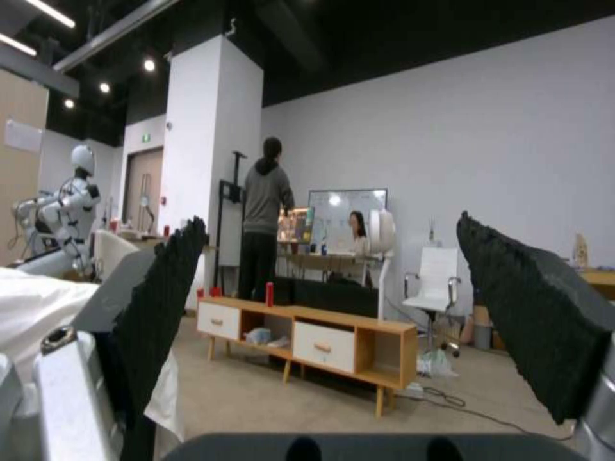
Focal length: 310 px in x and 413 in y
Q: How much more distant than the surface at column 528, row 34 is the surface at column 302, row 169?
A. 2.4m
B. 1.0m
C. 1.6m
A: C
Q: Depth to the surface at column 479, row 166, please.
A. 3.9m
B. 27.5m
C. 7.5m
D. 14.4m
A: A
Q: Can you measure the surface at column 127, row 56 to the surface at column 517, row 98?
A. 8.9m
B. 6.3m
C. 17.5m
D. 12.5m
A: B
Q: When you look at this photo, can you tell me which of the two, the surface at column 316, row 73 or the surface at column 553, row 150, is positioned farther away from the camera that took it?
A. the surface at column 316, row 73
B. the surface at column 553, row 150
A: A
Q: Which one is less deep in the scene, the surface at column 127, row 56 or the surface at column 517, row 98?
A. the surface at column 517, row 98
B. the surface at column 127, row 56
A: A
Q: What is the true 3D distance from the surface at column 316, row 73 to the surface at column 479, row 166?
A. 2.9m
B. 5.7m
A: A
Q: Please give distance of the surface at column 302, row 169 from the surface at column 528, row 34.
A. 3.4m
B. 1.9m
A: A
